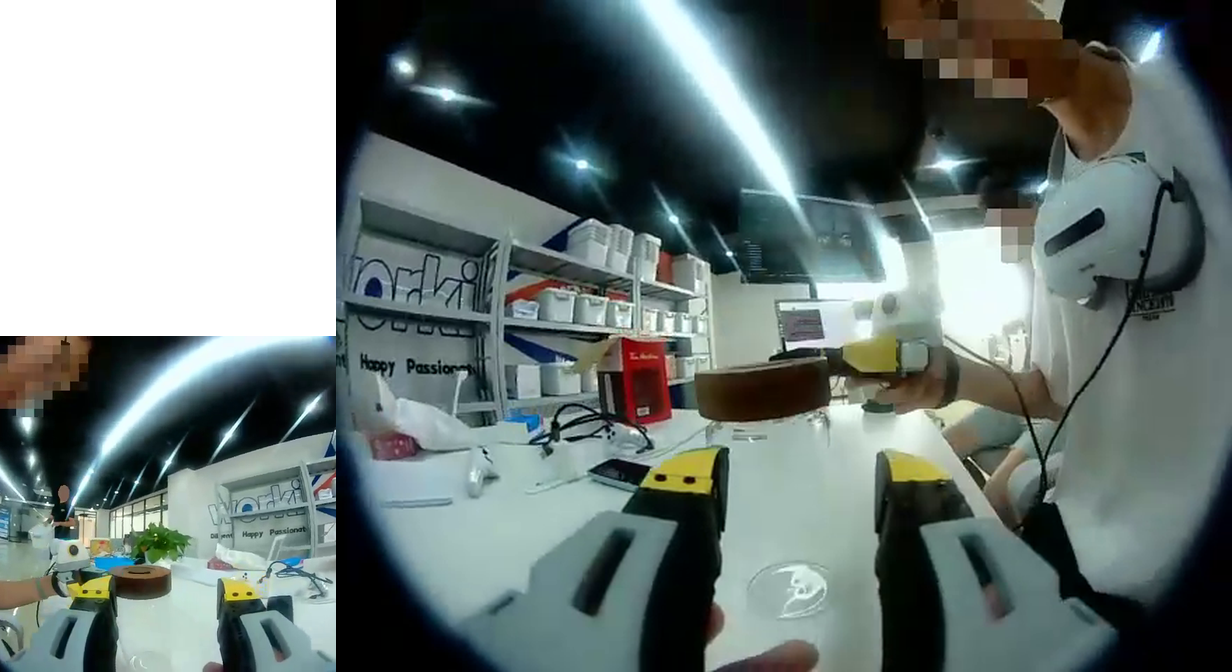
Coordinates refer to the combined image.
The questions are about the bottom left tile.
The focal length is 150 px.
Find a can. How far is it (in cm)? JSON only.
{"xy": [141, 581], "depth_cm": 13.3}
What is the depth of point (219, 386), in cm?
150.9
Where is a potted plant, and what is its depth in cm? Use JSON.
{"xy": [158, 541], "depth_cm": 85.0}
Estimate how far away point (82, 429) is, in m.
2.22
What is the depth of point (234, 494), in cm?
280.7
